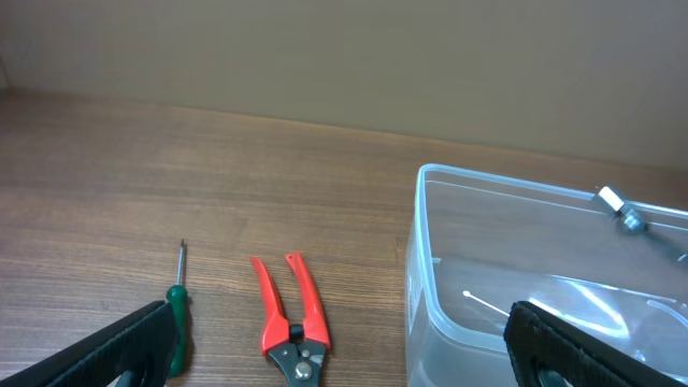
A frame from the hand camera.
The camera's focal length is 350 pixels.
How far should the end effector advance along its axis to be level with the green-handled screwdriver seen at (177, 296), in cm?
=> Close to 14.0 centimetres.
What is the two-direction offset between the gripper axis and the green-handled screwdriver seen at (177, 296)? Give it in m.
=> It's 0.132 metres left and 0.121 metres down.
